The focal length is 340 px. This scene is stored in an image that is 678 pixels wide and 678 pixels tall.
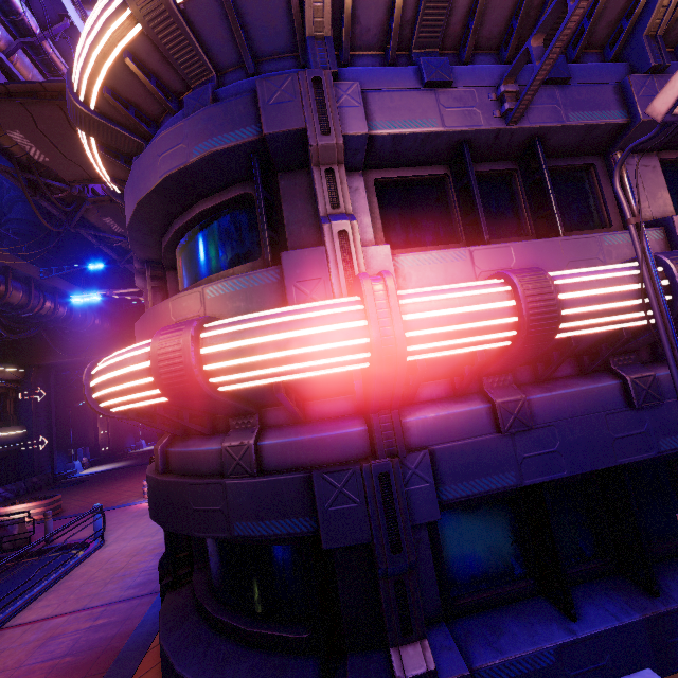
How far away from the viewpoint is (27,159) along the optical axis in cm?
1297

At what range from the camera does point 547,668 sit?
3732 millimetres

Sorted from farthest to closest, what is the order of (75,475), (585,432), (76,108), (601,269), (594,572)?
(75,475), (76,108), (594,572), (585,432), (601,269)

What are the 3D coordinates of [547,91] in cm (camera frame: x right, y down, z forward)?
(305, -363, 497)

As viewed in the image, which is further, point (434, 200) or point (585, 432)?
point (434, 200)

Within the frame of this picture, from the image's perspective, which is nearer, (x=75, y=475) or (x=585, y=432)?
(x=585, y=432)

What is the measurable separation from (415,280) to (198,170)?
327 cm

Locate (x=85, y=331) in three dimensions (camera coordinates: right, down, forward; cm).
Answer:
(-1811, -57, 2420)

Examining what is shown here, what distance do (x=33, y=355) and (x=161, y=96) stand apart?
31115 mm

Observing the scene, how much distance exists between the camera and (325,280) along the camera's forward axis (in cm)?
381

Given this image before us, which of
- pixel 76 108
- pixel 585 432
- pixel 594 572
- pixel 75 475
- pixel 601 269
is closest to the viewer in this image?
pixel 601 269

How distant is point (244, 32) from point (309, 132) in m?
1.81

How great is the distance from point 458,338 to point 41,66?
19006mm

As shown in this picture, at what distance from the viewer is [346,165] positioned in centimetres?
472

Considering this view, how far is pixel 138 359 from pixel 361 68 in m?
4.72

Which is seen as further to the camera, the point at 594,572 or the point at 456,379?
the point at 594,572

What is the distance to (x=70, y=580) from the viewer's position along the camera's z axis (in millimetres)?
8836

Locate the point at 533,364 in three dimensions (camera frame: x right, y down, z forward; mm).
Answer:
(2527, 337, 4406)

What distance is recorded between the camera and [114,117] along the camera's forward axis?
17.8 feet

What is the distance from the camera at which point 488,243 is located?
15.1 feet

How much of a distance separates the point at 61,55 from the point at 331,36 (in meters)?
16.3

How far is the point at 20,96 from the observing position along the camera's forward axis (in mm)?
8969

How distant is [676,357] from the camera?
3.33m
